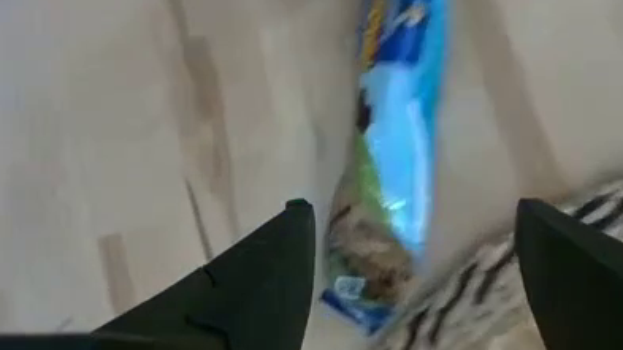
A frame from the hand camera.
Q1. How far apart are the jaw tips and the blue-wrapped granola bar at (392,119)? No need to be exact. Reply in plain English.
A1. Looks like 6 centimetres.

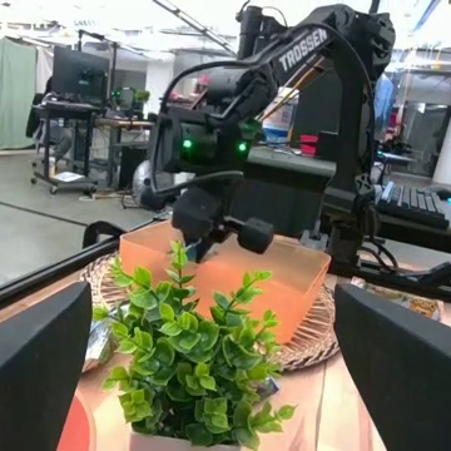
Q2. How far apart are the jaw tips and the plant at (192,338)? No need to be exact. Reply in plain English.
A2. Looks like 12 centimetres.

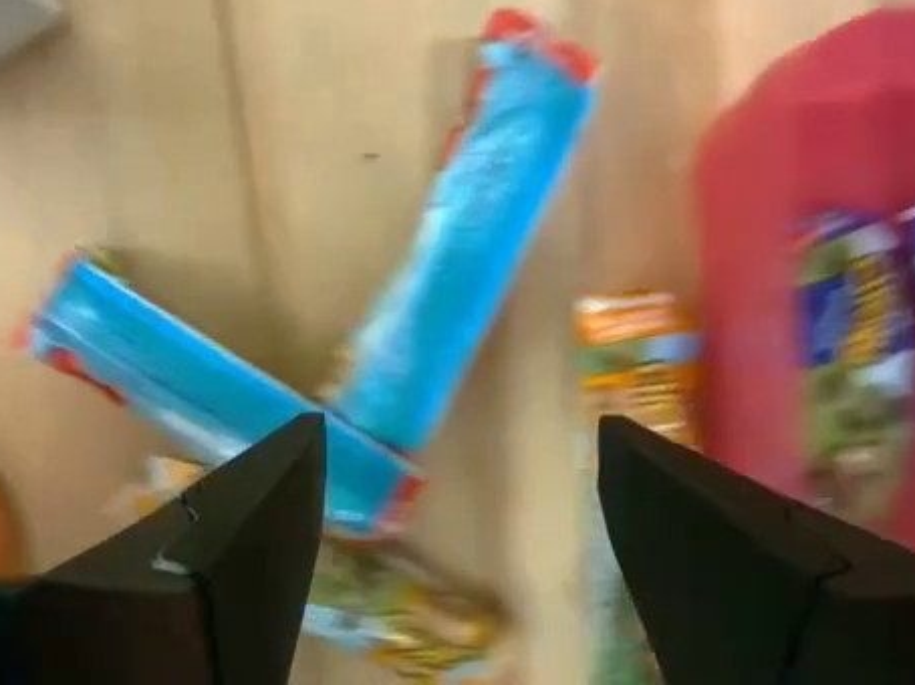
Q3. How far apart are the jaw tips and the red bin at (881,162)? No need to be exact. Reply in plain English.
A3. Looks like 16 centimetres.

